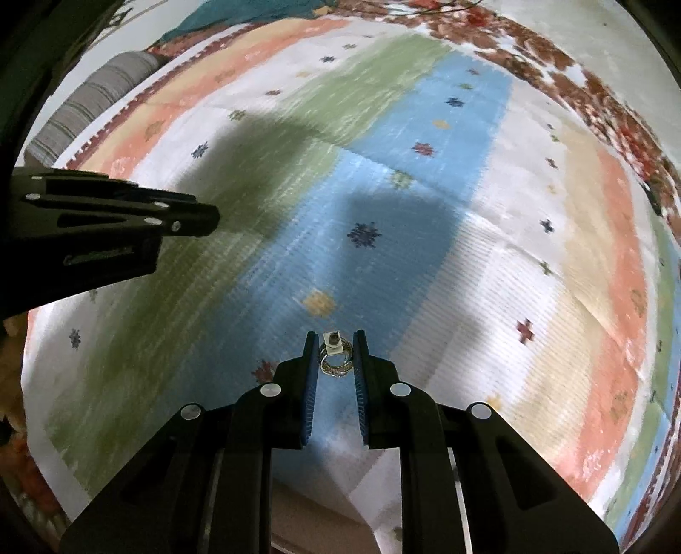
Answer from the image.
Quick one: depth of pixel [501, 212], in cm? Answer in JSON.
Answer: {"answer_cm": 19.0}
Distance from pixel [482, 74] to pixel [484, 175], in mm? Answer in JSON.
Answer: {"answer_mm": 263}
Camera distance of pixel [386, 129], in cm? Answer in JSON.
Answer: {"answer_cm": 22.3}
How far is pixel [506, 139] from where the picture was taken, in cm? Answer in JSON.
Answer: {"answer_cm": 22.6}
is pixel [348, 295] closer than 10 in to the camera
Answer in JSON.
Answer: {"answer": true}
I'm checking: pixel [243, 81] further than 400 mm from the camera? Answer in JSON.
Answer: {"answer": false}
